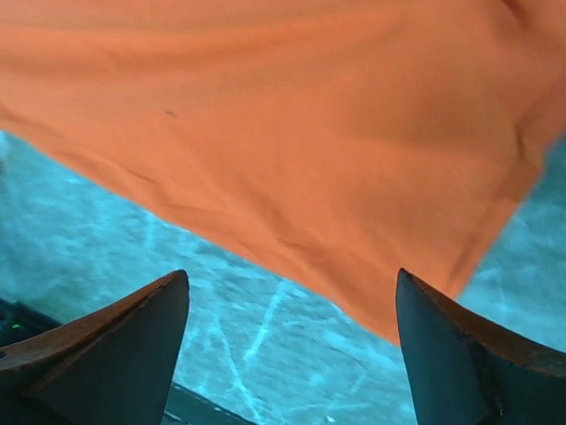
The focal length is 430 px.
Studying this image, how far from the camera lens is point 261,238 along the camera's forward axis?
9.54 inches

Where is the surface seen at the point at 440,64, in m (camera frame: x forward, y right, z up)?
(0.150, 0.056, 0.053)

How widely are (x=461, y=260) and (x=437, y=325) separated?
101 millimetres

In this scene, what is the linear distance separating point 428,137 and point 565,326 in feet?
0.348

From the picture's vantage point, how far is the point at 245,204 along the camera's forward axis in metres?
0.239

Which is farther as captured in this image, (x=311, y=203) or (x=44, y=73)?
(x=44, y=73)

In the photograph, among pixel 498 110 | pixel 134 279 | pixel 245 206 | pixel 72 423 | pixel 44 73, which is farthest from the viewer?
pixel 134 279

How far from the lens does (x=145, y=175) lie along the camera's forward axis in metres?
0.270

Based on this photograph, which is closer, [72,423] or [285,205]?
[72,423]

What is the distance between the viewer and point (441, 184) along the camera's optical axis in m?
0.174

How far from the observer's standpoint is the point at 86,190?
323 millimetres

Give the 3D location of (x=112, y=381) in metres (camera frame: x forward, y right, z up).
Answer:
(0.093, -0.037, -0.037)

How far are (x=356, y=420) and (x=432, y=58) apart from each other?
264 mm

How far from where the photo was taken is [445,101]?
156mm

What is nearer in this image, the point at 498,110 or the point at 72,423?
the point at 72,423

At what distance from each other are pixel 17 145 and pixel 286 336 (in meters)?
0.252

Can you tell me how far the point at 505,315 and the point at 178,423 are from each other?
42.6 cm

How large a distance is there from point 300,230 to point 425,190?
2.87 inches

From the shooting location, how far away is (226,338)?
1.112 ft

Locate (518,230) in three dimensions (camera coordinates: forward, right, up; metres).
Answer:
(0.168, 0.096, -0.007)

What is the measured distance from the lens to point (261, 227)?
0.787 feet

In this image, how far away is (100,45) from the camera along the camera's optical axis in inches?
9.13

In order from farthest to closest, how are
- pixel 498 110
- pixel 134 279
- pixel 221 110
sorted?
pixel 134 279
pixel 221 110
pixel 498 110
